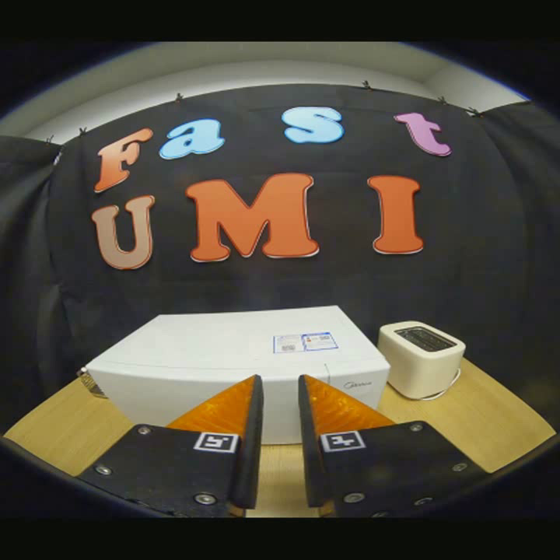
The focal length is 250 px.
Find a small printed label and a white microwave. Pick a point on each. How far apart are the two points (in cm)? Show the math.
Small printed label: at (309, 341), depth ≈ 38.2 cm
White microwave: at (235, 358), depth ≈ 33.9 cm
Gap in the image plane ≈ 10.9 cm
Depth gap = 38.2 - 33.9 = 4.3 cm
Distance = √(gap in the image plane² + depth gap²) = √(10.9² + 4.3²) = 11.7 cm
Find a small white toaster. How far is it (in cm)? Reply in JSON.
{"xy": [421, 358], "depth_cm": 42.3}
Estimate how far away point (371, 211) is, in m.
0.705
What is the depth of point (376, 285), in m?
0.753
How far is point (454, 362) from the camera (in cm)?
40.8
